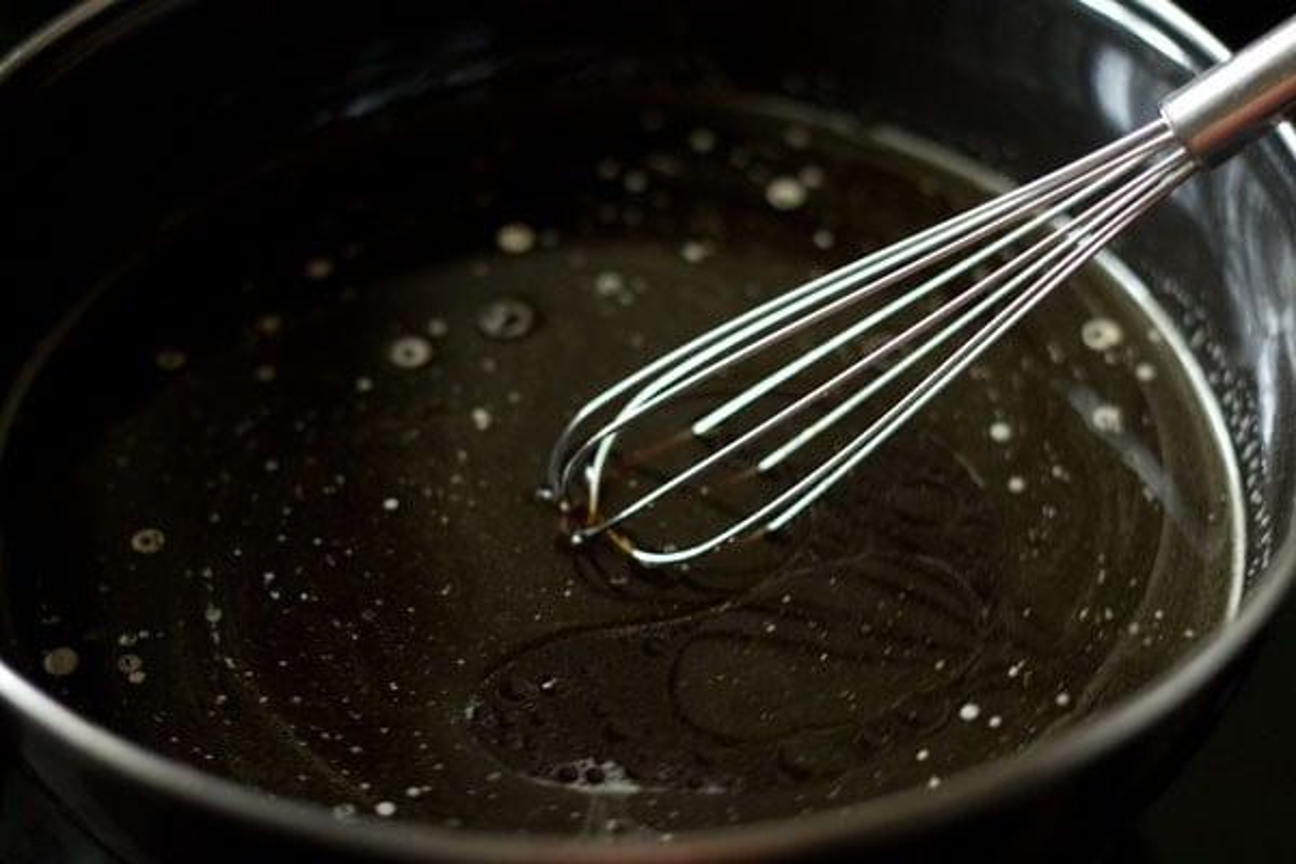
Q: Report the depth value at the whisk wire at (845, 297).
A: 19 in.
